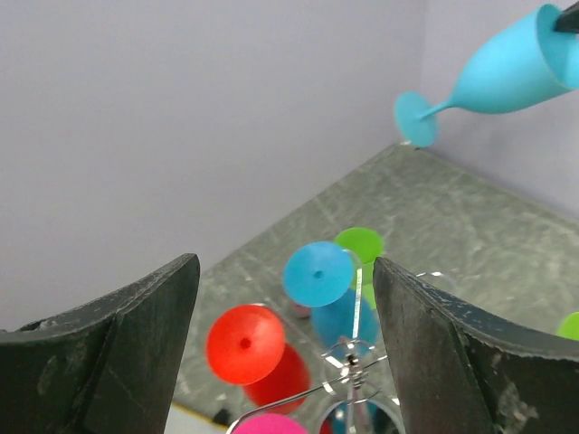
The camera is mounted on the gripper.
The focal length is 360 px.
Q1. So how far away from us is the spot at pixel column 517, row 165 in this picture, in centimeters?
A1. about 83.4 cm

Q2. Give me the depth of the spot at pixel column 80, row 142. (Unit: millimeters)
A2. about 531 mm

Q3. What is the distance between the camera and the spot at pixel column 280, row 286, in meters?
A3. about 0.769 m

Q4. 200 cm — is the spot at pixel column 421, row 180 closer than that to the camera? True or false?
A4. true

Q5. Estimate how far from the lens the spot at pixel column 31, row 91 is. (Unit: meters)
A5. about 0.464 m

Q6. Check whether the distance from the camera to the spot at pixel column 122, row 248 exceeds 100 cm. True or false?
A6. false

